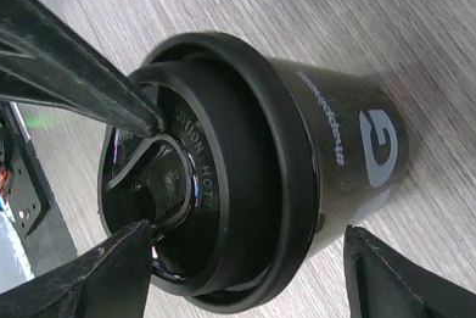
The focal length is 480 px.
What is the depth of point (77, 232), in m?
0.425
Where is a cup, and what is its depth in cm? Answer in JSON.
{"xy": [266, 179], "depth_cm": 12.5}
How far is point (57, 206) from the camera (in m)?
0.443
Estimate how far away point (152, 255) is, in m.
0.150
